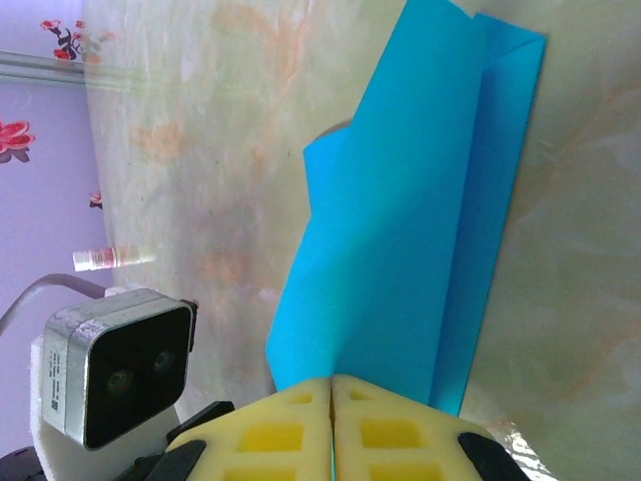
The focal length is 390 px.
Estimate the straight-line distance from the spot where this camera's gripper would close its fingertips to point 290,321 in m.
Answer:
0.02

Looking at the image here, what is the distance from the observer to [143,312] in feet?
0.45

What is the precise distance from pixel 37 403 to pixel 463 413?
0.14 metres

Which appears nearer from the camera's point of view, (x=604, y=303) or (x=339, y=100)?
(x=604, y=303)

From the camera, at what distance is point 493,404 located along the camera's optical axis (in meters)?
0.09

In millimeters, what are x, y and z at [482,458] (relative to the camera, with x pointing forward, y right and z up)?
(57, 23, -32)

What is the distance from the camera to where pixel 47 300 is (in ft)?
2.04

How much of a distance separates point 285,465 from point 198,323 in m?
0.22

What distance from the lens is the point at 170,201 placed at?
11.47 inches

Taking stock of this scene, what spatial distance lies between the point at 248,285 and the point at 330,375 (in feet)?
0.35

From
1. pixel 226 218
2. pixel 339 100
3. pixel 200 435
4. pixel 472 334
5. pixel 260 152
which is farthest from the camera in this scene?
pixel 226 218

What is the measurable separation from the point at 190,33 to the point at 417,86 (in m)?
0.19

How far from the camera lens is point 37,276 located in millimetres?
623

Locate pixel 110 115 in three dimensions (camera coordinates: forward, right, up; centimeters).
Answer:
(46.7, -25.7, 15.2)

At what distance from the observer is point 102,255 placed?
550 millimetres

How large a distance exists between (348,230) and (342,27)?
0.07m

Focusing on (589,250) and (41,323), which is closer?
(589,250)

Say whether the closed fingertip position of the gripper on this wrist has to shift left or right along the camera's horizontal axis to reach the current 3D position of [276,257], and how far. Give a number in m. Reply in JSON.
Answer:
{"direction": "left", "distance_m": 0.021}

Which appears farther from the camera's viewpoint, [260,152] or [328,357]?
[260,152]

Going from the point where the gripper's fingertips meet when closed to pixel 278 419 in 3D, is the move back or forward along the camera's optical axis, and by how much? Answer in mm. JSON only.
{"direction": "back", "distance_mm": 22}

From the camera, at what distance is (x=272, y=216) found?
16.4 centimetres

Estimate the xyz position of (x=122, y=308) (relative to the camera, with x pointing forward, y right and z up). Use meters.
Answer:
(0.136, -0.070, -0.023)

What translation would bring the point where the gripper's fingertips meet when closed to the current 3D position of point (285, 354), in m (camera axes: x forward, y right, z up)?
(0.006, -0.011, 0.008)

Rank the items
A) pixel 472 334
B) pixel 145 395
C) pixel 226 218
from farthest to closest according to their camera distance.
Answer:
1. pixel 226 218
2. pixel 145 395
3. pixel 472 334

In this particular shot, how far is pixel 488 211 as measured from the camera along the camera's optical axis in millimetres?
83

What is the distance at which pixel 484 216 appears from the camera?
84 mm

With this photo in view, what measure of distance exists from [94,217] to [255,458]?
0.74m
